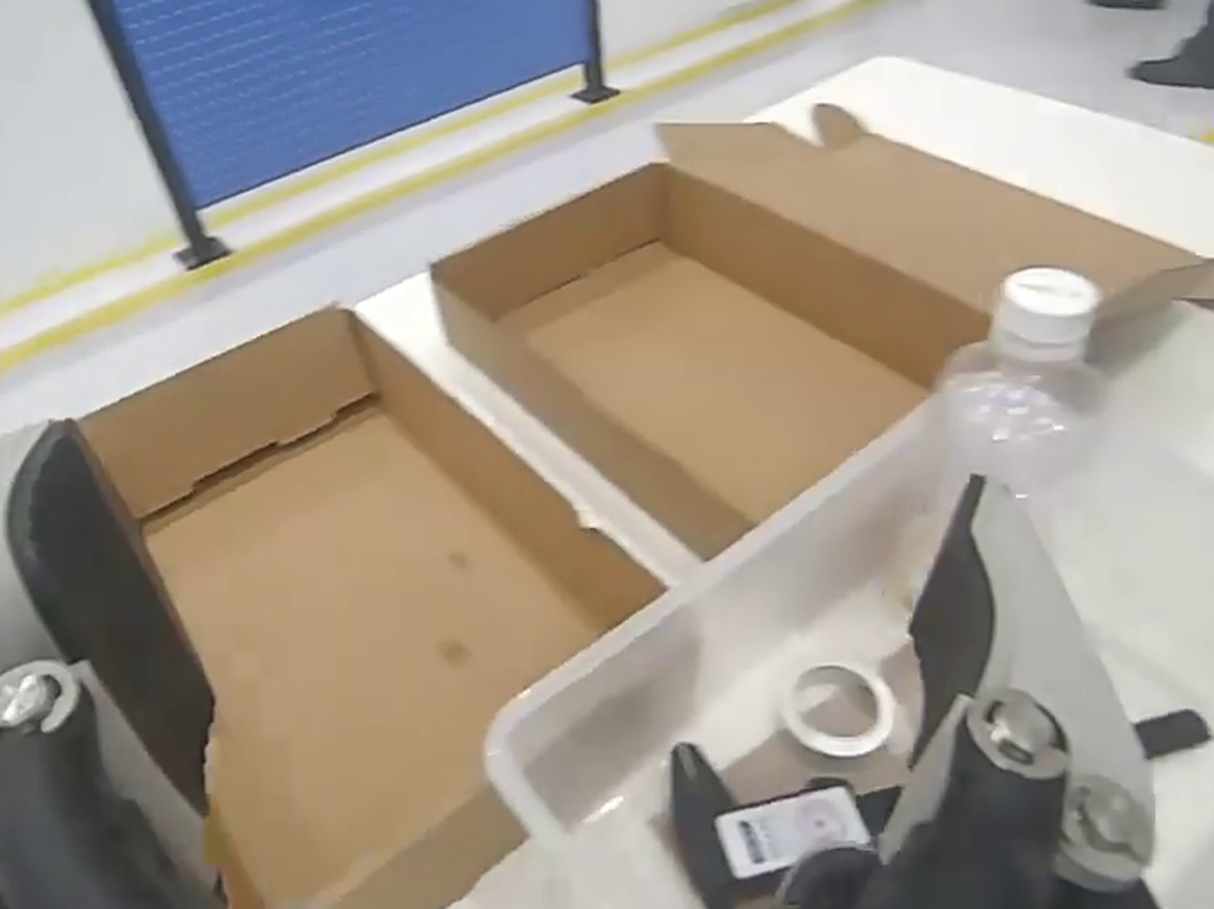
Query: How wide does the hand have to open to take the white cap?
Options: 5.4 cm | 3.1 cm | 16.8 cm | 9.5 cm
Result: 3.1 cm
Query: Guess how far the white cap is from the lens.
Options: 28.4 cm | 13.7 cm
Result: 28.4 cm
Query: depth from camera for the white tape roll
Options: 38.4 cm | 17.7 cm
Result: 38.4 cm
